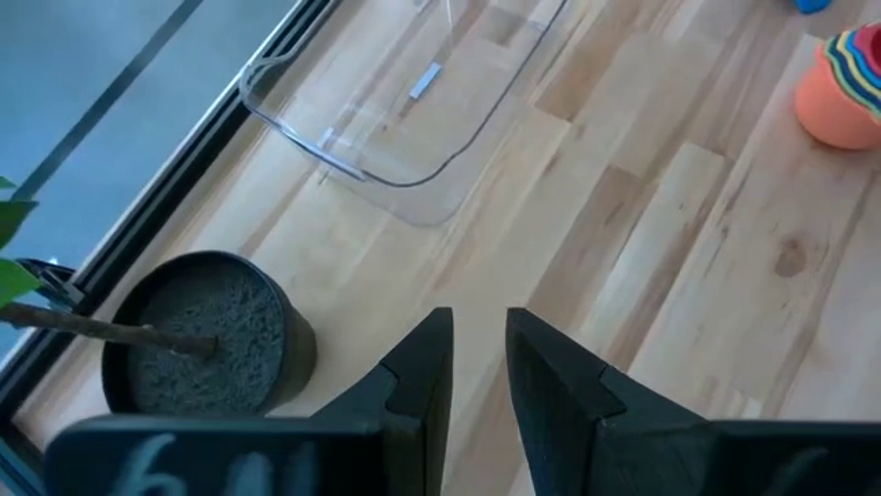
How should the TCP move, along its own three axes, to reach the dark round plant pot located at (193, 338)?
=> 16.3 centimetres to the left; 8.6 centimetres down; 13.8 centimetres forward
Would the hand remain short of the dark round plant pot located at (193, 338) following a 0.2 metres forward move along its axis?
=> No
